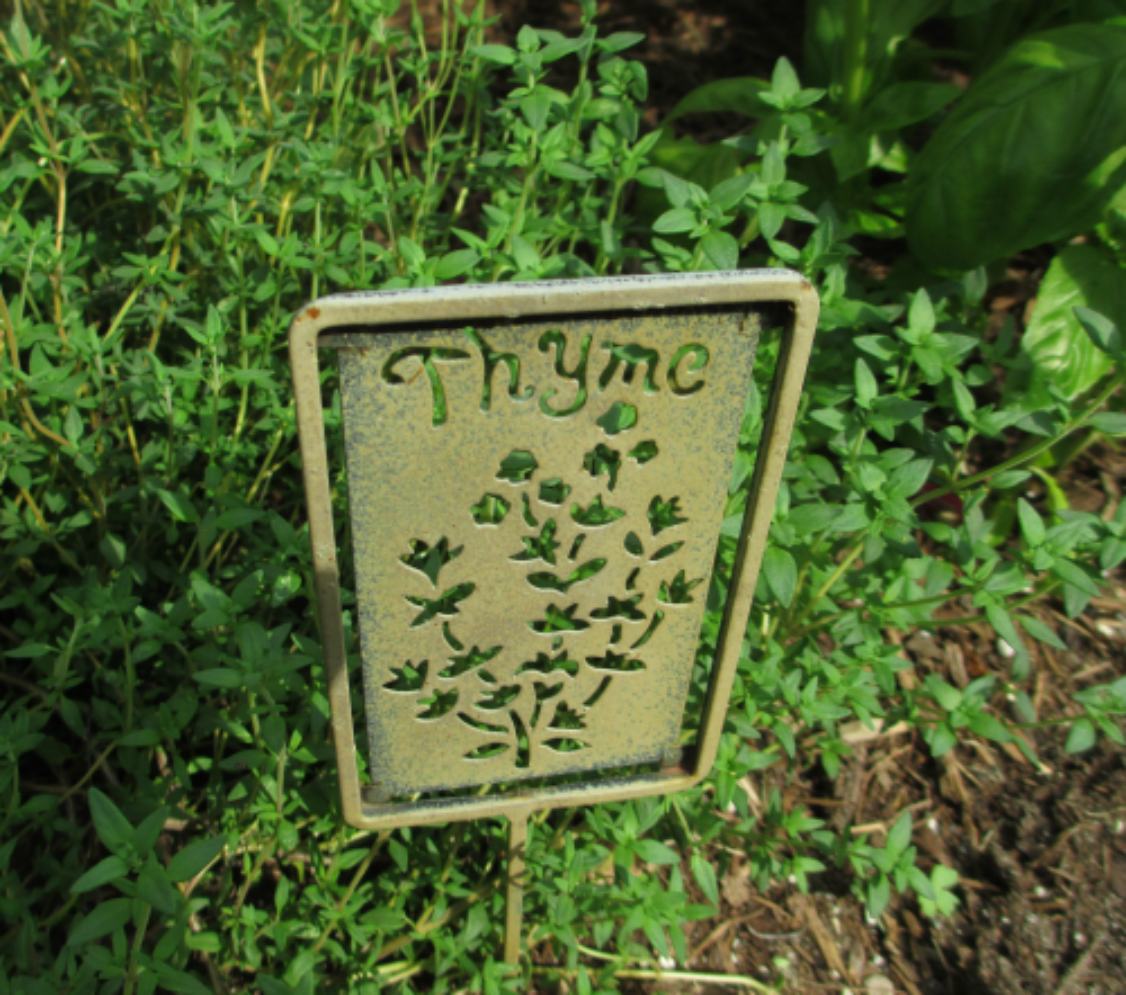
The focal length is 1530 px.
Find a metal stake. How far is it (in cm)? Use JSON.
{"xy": [514, 885], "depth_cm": 32.2}
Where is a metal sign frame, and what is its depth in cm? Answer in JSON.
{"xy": [546, 305], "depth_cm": 24.2}
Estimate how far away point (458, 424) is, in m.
0.253
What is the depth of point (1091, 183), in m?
0.390
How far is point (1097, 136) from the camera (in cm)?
38.1
